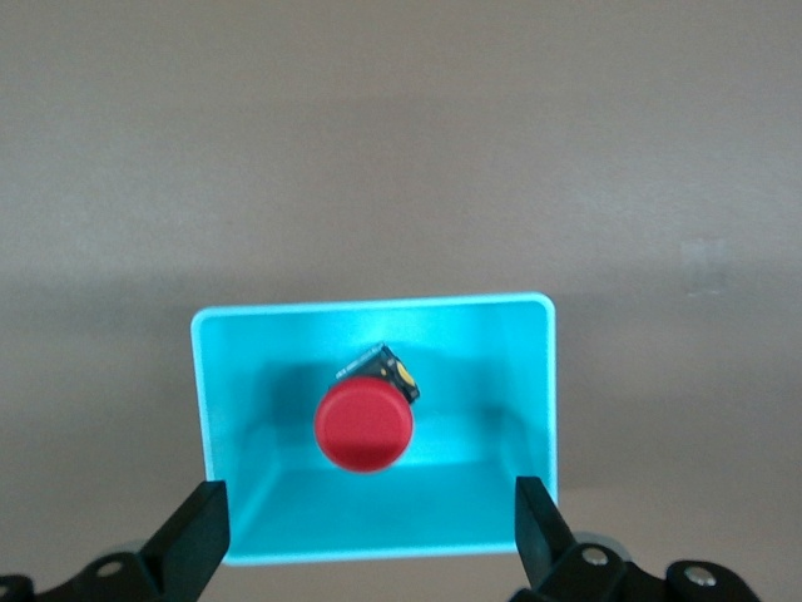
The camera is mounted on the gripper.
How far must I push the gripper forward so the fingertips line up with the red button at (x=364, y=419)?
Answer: Close to 2.5 cm.
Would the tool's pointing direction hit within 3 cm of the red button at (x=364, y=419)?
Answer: Yes.
